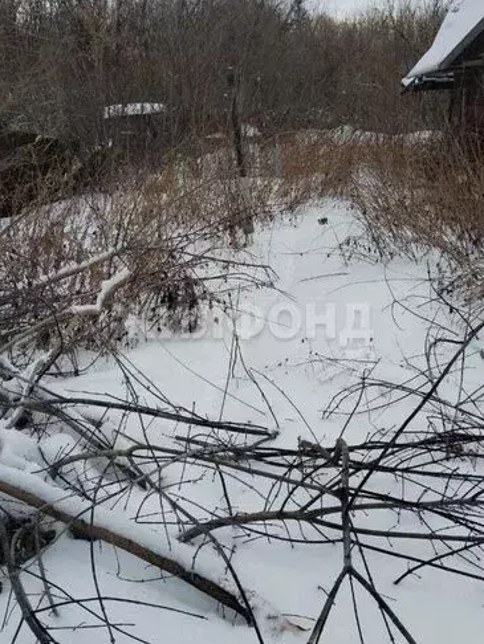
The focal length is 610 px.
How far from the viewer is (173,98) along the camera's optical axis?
10.8 meters

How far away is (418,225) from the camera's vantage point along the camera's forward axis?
222 inches

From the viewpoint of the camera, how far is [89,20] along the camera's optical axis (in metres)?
12.3

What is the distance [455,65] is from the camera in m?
10.9

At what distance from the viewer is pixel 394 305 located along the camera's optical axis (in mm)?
4902

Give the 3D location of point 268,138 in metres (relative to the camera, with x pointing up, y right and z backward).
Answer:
(3.23, 0.47, -10.83)

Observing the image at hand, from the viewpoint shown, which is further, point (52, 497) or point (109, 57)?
point (109, 57)

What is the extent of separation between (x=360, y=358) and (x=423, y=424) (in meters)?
1.08

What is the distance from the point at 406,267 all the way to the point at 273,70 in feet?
45.4

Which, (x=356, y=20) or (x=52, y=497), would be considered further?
(x=356, y=20)

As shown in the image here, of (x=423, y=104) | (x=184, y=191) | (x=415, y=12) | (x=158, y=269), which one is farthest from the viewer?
(x=415, y=12)

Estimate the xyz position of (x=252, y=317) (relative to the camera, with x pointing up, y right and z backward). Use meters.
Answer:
(0.03, 0.08, -4.78)

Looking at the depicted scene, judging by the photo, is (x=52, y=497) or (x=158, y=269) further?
(x=158, y=269)

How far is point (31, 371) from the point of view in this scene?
2.59 meters

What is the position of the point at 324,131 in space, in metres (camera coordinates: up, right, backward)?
(3.69, 1.60, -11.97)

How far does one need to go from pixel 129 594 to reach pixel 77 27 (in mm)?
13385

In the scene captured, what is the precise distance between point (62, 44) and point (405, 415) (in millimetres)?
11820

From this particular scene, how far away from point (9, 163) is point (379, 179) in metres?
3.97

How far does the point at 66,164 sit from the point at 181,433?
5.50m

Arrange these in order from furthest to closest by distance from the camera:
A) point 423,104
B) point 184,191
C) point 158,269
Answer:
point 423,104 > point 184,191 > point 158,269

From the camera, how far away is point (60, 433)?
231 centimetres

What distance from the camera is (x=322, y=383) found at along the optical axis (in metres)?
3.54

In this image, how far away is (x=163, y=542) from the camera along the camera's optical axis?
160cm
